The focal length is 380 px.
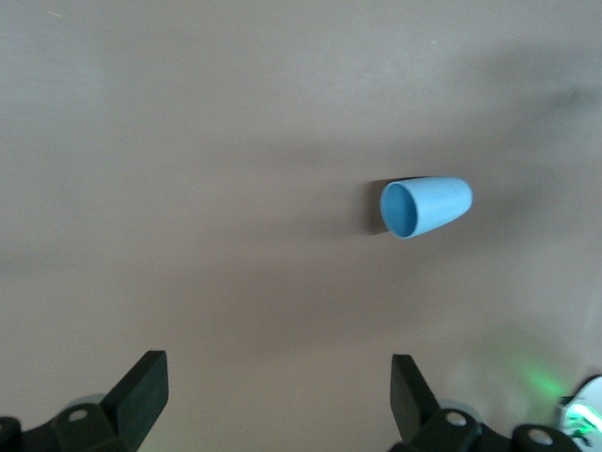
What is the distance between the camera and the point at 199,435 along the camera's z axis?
545 mm

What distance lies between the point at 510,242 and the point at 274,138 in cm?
44.6

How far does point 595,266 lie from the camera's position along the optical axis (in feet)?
2.407

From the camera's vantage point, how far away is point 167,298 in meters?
0.473

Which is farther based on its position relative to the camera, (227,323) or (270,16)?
(227,323)

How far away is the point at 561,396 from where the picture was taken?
82.2 centimetres

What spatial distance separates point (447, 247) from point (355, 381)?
26.2cm

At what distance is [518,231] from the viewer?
63.9 centimetres

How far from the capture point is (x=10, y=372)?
0.438m

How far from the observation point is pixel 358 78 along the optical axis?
1.559 ft

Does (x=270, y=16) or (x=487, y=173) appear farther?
(x=487, y=173)

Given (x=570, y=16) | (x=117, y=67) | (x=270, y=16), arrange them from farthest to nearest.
(x=570, y=16) > (x=270, y=16) > (x=117, y=67)

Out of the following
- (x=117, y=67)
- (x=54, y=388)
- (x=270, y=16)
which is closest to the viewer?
(x=117, y=67)

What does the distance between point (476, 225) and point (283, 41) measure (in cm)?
40.4

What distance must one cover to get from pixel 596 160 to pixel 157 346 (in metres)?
0.765

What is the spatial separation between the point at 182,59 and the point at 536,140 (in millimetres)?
535

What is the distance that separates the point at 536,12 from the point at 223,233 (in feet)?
1.737

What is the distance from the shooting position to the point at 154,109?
16.19 inches

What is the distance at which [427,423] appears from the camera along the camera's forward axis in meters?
0.105

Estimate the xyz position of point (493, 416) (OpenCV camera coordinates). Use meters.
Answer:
(0.392, 0.388, 0.761)

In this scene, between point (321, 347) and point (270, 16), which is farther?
point (321, 347)

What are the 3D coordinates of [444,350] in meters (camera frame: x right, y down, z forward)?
(0.251, 0.218, 0.659)

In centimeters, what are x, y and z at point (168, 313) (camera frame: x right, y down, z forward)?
(-16.7, 11.1, 47.9)
